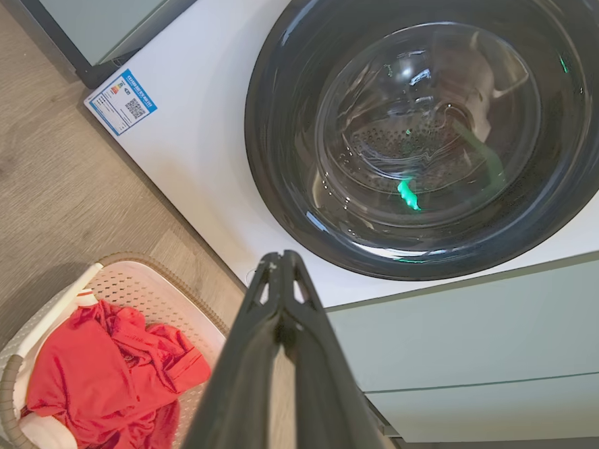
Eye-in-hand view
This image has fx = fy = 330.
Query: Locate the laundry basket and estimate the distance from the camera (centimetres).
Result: (130, 284), 44 cm
